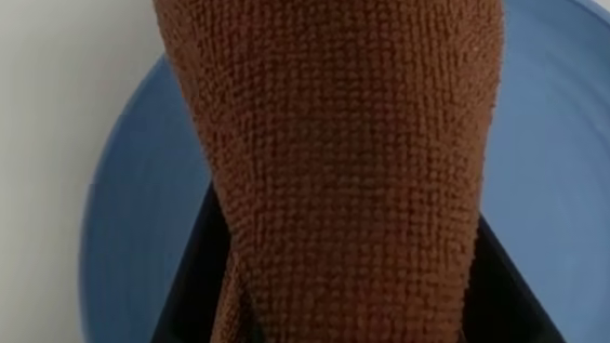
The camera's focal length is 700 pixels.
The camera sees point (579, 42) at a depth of 9 inches.
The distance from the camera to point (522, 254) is 9 inches.
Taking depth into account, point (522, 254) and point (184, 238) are 5 inches apart.
